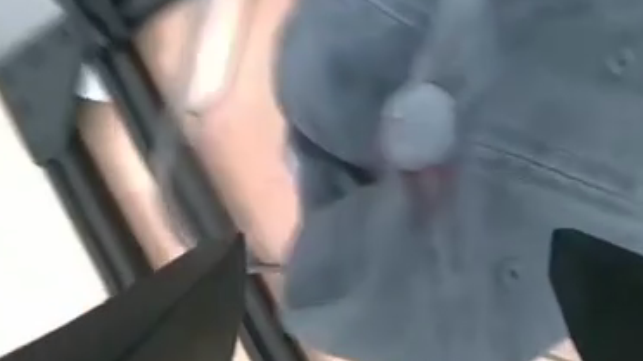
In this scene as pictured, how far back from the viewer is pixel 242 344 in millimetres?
315

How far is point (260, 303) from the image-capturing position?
12.22 inches

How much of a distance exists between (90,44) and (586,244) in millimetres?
271

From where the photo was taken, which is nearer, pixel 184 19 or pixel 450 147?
pixel 450 147

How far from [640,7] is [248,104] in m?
0.201

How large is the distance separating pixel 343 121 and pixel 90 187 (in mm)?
177

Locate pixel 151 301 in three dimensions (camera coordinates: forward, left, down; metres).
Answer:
(0.078, 0.023, 0.016)

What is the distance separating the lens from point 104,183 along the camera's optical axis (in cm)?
32.2

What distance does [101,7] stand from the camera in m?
0.289

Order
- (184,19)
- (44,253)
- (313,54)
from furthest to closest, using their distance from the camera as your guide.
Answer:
(44,253) > (184,19) > (313,54)

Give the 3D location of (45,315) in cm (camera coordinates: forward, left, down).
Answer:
(34.8, 16.7, 8.1)

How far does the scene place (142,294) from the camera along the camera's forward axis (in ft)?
0.263

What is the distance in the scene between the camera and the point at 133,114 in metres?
0.305

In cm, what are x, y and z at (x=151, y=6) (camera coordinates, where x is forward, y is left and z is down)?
(29.8, 9.1, -9.4)

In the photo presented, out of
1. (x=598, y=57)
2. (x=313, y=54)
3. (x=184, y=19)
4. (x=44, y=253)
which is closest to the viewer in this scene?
(x=598, y=57)

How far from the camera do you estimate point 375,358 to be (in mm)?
166

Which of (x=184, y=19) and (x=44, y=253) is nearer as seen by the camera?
(x=184, y=19)

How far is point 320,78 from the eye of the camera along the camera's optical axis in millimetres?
200

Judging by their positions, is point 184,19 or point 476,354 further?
point 184,19

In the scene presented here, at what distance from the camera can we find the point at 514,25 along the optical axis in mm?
149

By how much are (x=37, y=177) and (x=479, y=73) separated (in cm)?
27.8

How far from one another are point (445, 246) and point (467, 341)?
0.090ft

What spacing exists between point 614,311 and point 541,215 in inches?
2.82
